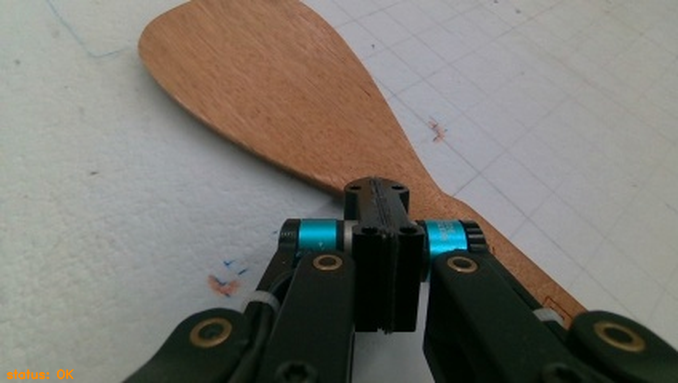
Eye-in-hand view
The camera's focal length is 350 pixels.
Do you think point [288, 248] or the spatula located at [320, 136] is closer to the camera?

The nearer one is point [288, 248].

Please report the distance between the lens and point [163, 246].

It's 10.2 centimeters away.

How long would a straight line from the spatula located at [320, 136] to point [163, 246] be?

Roughly 5.8 centimeters.

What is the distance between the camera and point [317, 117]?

About 11.7 centimeters.

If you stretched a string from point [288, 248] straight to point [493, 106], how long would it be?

Around 12.4 centimeters, point to point.

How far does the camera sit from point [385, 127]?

Point [385, 127] sits about 12.2 centimeters away.

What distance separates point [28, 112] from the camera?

Depth: 11.6 centimeters.

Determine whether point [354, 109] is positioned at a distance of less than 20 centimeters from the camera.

yes

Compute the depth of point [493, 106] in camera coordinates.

Its depth is about 15.7 centimeters.

